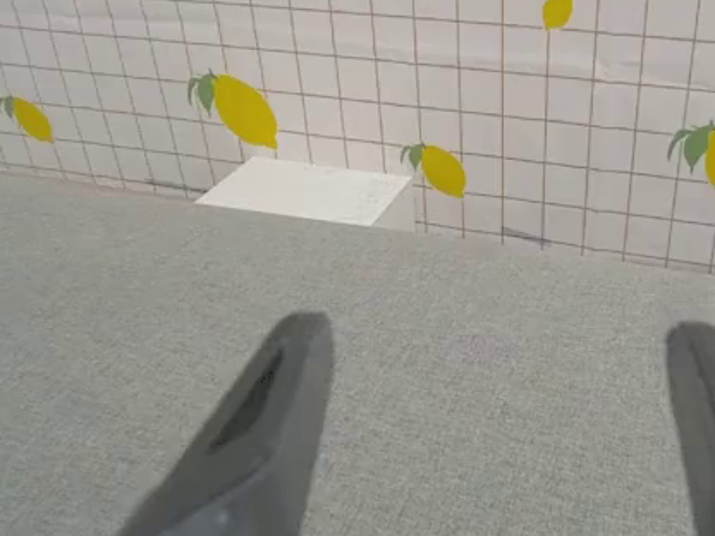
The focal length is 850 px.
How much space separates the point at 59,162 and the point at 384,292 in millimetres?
941

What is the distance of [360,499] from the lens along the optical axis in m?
0.289

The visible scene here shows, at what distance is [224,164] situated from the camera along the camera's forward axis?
1.122 meters

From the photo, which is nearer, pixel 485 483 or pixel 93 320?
pixel 485 483

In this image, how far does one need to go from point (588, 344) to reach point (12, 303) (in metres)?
0.266

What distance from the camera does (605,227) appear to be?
93.4cm

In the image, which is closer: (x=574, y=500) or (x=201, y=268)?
(x=574, y=500)

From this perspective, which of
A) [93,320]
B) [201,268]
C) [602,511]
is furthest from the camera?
[201,268]

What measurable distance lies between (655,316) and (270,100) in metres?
0.743

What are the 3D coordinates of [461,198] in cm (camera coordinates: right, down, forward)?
(12.4, -8.1, 99.8)

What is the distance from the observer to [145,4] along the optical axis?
1.043 meters

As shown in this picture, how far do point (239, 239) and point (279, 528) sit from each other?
1.266 ft

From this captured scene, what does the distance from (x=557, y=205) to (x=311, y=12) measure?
348mm

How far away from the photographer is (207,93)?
3.529ft

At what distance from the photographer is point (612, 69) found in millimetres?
841

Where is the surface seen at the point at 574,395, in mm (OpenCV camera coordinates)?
(85, 50, 325)

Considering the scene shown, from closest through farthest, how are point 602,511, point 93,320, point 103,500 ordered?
1. point 602,511
2. point 103,500
3. point 93,320

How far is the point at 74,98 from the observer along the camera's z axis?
116.9 cm

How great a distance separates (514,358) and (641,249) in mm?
627

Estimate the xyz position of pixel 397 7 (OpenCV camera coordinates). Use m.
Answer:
(0.045, -0.277, 0.910)

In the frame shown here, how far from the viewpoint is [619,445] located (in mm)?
298

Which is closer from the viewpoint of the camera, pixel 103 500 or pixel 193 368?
pixel 103 500

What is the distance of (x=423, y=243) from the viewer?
17.83 inches
